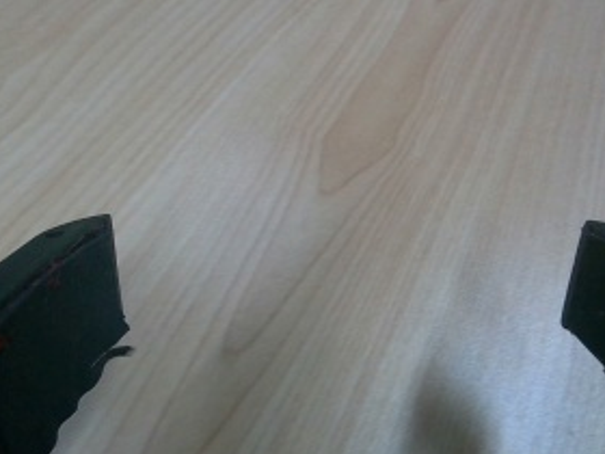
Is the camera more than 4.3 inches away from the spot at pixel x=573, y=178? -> yes
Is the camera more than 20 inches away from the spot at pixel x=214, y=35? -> no
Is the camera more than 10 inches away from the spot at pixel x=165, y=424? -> no
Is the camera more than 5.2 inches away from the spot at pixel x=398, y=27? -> yes
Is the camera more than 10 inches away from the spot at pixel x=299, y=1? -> no
